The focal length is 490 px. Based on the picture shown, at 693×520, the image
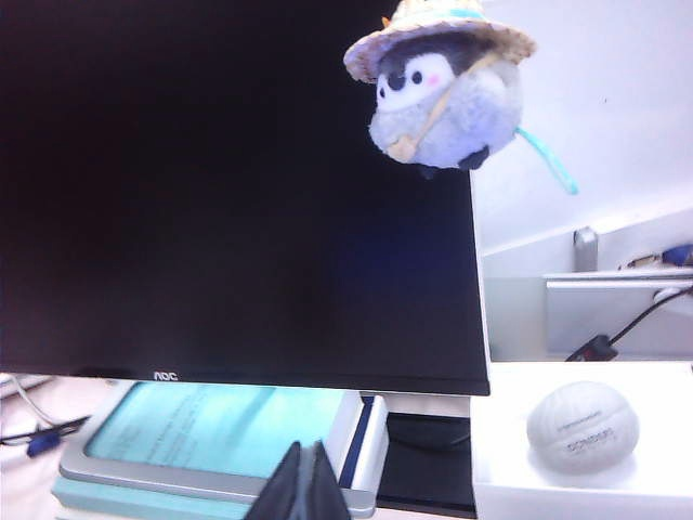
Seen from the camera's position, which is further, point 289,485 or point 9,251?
point 9,251

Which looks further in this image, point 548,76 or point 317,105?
point 548,76

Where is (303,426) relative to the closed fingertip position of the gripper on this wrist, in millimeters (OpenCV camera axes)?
(-36, 117, 359)

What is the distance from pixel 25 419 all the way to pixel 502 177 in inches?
28.03

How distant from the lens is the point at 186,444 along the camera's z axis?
1.527 feet

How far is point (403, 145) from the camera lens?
19.9 centimetres

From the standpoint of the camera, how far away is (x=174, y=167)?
299mm

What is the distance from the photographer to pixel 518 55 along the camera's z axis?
0.190 meters

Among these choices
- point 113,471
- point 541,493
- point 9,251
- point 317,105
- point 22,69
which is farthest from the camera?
point 113,471

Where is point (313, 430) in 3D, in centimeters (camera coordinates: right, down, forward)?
(-3.6, 15.6, 44.8)

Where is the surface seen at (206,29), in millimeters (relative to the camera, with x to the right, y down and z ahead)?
(-74, -115, 250)

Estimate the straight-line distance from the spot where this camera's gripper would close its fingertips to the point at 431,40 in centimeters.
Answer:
14.6

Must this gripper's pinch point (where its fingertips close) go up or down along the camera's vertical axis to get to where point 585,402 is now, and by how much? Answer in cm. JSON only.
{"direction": "down", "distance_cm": 6.1}

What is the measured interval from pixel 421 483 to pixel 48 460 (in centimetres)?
47.3

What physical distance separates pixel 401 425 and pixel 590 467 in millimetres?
253

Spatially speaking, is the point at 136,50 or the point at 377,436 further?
the point at 377,436

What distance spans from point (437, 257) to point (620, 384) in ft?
0.736

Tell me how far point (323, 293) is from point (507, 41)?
0.192 meters

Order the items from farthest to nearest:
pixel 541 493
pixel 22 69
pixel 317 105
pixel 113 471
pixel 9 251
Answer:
pixel 113 471
pixel 9 251
pixel 541 493
pixel 22 69
pixel 317 105

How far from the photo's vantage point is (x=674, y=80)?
46.3 centimetres

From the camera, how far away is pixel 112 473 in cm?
44.8

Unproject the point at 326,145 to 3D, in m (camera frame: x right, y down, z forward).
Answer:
(-0.014, -0.061, 0.267)

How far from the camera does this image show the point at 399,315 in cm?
31.9

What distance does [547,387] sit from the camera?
40.9 centimetres

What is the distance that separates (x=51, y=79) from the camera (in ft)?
0.944

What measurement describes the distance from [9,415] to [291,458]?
2.638 feet

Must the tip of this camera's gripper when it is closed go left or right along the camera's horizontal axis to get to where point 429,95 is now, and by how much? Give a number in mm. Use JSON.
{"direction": "right", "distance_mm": 37}
